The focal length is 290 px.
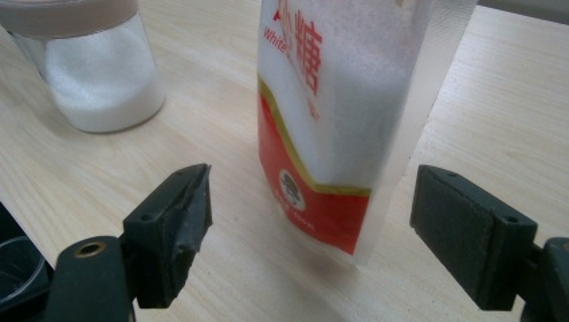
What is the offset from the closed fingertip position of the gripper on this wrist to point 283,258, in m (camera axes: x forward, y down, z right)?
(0.046, 0.046, -0.009)

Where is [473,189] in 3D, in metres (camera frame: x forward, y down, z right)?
(0.080, 0.008, 0.052)

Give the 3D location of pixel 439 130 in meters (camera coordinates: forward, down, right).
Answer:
(0.227, -0.024, 0.122)

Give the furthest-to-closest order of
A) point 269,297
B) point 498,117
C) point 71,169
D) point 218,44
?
1. point 218,44
2. point 498,117
3. point 71,169
4. point 269,297

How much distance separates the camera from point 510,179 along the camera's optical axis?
19.5cm

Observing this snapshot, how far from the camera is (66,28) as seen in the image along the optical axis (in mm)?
165

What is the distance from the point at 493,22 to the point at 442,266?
0.36 m

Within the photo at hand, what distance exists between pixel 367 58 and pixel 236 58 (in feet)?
0.83

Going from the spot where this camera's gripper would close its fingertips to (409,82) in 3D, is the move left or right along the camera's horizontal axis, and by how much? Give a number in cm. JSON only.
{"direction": "right", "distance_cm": 2.4}

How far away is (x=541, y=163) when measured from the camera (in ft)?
0.67

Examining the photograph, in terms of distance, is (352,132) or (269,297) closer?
(352,132)

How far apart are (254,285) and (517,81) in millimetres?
303

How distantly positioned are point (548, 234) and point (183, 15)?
43.0cm

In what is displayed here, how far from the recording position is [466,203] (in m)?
0.08

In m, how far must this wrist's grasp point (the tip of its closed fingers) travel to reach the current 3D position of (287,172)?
0.03

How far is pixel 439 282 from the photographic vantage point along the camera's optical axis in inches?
5.88

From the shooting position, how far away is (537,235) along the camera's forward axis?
16.7 centimetres

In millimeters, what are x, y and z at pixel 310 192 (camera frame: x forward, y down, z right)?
(126, 14, 12)

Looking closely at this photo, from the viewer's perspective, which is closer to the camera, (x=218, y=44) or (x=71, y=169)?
(x=71, y=169)

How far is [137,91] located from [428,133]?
0.22 metres

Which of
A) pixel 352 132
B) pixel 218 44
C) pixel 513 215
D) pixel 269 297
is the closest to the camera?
pixel 513 215

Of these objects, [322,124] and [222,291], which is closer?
[322,124]

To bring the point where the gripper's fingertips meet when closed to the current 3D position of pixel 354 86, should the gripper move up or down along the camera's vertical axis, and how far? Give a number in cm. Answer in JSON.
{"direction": "up", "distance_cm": 2.8}

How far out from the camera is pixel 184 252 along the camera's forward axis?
0.07 m

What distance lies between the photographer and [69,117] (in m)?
0.22

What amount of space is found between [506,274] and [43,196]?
0.24 m

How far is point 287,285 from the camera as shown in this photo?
0.15 m
